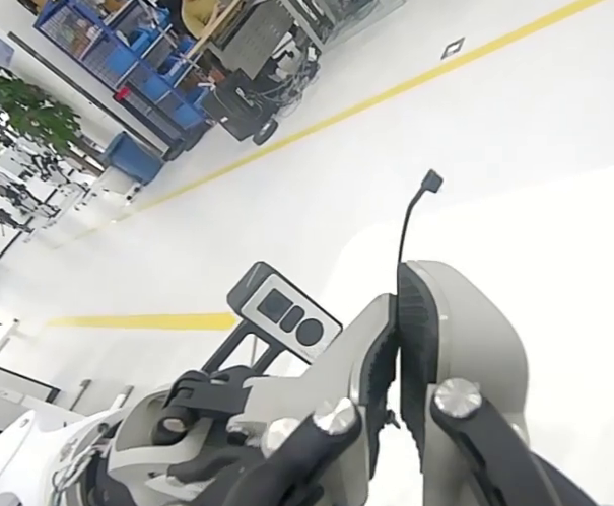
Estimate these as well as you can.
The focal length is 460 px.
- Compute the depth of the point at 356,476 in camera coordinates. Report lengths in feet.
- 0.3 ft.
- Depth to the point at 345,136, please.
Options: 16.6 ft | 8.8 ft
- 8.8 ft
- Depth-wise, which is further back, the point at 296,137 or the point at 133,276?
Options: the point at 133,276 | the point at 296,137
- the point at 133,276
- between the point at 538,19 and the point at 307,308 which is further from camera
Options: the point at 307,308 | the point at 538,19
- the point at 538,19
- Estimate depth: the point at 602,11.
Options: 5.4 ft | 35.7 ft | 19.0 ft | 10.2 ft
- 5.4 ft
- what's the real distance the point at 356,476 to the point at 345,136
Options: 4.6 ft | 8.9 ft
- 8.9 ft
